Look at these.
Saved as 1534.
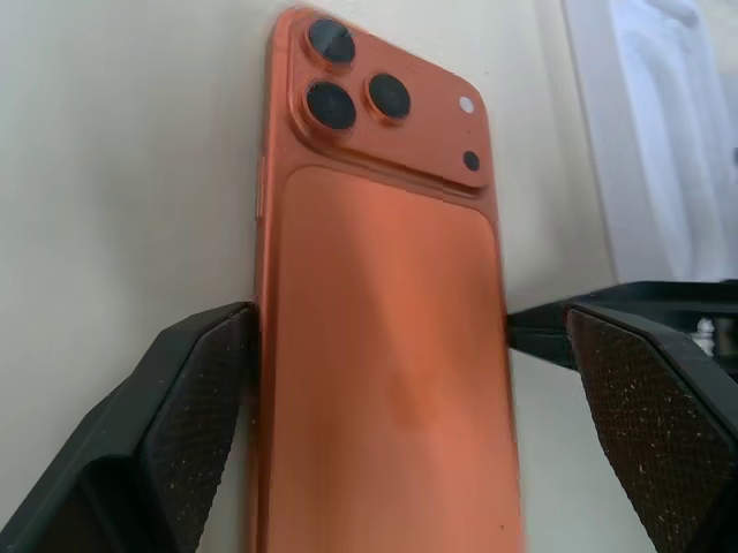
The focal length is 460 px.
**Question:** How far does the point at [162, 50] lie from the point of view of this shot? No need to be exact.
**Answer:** Approximately 10 cm.

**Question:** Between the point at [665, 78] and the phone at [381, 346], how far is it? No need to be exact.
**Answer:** 24 cm

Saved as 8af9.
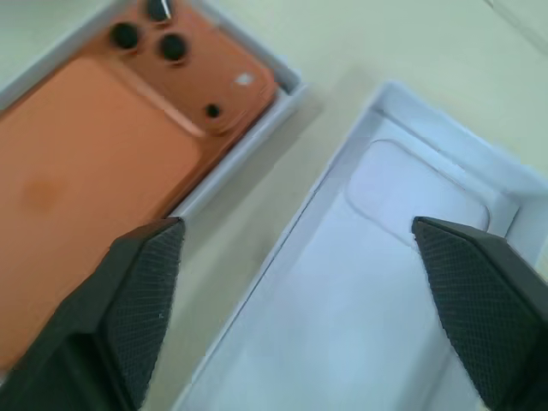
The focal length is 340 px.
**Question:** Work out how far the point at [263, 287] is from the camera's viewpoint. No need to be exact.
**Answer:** 16 cm or so.

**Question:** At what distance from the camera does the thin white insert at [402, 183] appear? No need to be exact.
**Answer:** Around 18 cm.

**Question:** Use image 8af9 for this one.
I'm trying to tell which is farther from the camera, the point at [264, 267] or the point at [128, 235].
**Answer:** Looks like the point at [264, 267].

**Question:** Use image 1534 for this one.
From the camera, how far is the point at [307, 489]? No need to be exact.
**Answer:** 9 cm or so.

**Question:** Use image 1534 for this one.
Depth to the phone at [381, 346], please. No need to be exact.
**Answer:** The camera is 11 cm from the phone at [381, 346].

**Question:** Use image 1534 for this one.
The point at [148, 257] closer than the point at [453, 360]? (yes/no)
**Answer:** yes

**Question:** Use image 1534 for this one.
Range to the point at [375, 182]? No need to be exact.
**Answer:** 11 cm.

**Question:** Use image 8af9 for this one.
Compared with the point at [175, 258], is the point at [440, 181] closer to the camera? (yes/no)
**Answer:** no

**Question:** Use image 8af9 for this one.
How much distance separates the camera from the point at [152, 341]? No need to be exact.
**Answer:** Maybe 7 cm.

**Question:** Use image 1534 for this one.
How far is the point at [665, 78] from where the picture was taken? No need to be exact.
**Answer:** Roughly 24 cm.

